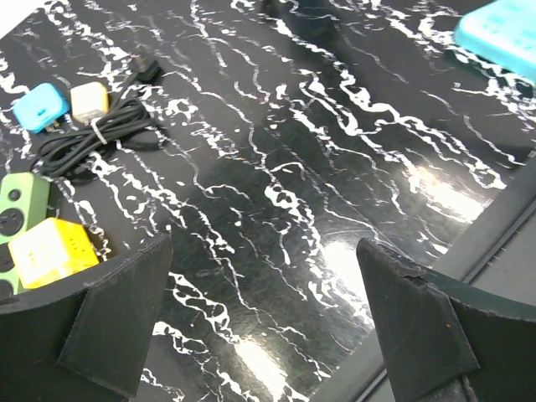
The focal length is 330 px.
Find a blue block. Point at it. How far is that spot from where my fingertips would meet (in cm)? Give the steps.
Where the fingertips would meet: pixel (265, 246), depth ≈ 14.9 cm
Blue block: pixel (38, 109), depth ≈ 46.3 cm
Forward = object depth − fingertip depth = 46.3 − 14.9 = 31.4 cm
Right of the fingertips ≈ -32.9 cm
Down from the fingertips ≈ -15.5 cm
Total distance = √(forward² + right² + down²) = √(31.4² + (-32.9)² + (-15.5)²) = 48.0 cm
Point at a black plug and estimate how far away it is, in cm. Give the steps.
Position in the image: (144, 64)
Edge pixels: (135, 73), (152, 56)
Apparent size = √((152 − 135)² + (73 − 56)²) = 24 px
Real size ≈ 3.5 cm
Distance from the camera = focal length × real size / apparent size = 330 × 3.5 / 24 = 48.1 cm
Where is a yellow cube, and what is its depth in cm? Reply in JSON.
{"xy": [54, 250], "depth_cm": 36.2}
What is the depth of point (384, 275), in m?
0.12
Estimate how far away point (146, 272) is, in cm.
12.0
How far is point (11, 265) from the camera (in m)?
0.39
